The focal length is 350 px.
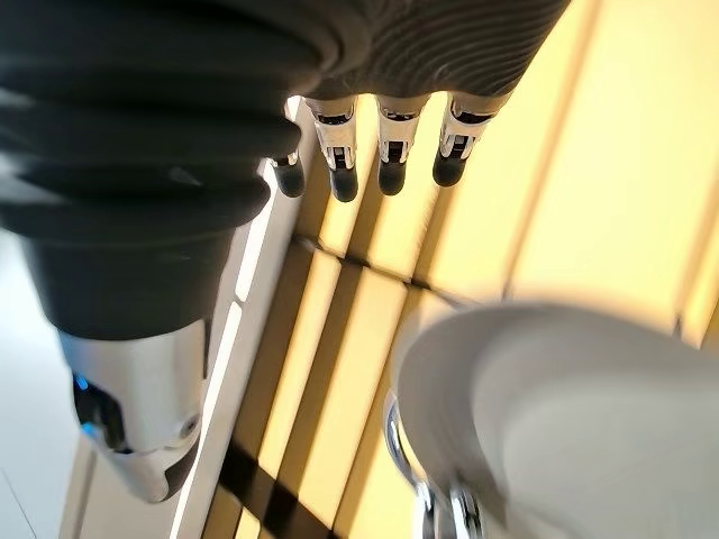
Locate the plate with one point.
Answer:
(562, 416)

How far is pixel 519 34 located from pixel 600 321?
18.5cm

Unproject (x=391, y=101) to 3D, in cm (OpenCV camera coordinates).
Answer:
(1.5, -5.5, 10.6)

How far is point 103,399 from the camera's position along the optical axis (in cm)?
6.8

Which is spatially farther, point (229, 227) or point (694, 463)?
point (694, 463)

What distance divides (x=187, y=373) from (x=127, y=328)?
0.02 metres

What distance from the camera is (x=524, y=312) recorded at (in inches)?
8.14

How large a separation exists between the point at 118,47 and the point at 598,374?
263 millimetres

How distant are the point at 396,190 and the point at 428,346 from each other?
0.304 ft

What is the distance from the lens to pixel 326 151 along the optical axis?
156 millimetres

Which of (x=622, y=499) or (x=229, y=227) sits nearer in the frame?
(x=229, y=227)

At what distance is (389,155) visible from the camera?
16.4 cm

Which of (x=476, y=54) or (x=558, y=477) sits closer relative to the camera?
(x=476, y=54)

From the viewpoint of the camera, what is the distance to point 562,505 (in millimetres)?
223

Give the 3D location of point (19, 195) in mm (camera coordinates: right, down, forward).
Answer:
(-44, -12, 48)

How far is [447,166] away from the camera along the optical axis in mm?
161

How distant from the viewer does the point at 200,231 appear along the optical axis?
58 mm

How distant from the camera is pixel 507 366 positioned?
221 mm
